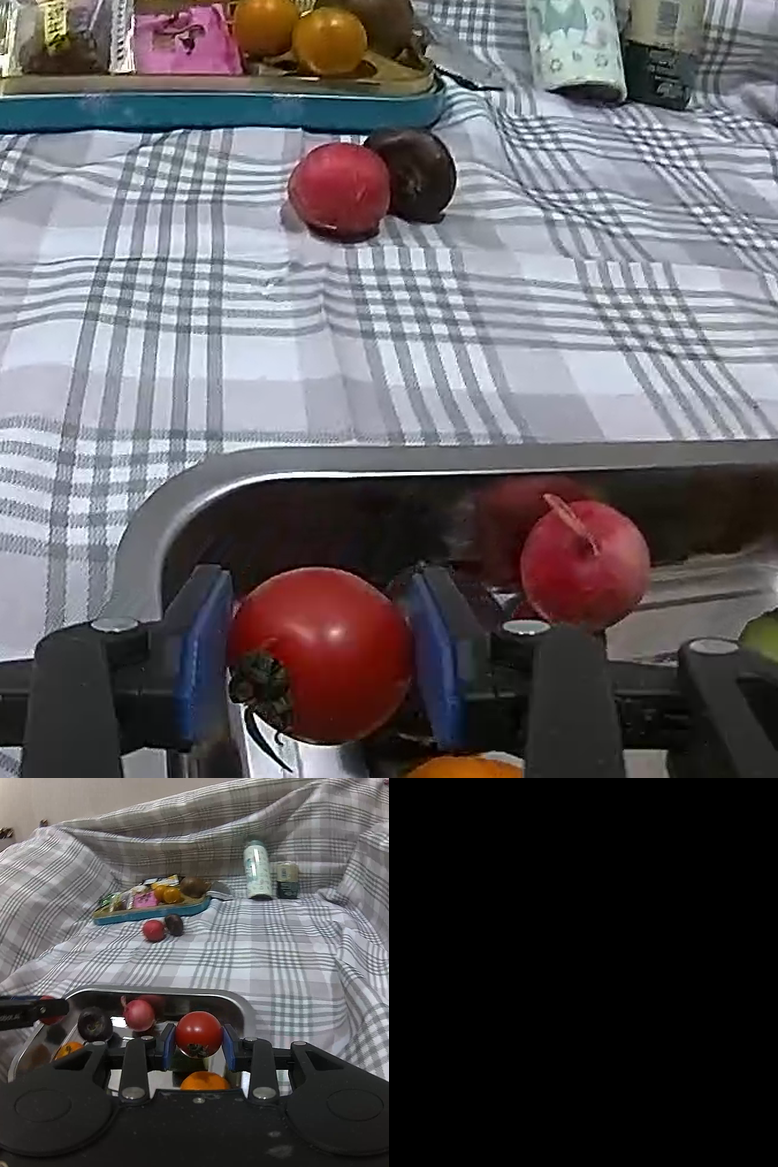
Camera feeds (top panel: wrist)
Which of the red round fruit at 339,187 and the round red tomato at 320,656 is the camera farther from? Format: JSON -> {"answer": "red round fruit"}
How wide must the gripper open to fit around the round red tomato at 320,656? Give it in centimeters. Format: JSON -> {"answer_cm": 3.2}
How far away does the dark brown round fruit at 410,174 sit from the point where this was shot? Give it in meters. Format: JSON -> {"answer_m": 0.361}
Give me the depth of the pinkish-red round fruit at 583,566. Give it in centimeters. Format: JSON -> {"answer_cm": 21.6}
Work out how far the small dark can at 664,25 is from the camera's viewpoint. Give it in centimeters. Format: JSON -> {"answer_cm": 53.4}
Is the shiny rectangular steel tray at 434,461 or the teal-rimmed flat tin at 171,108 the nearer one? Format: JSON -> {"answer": "shiny rectangular steel tray"}
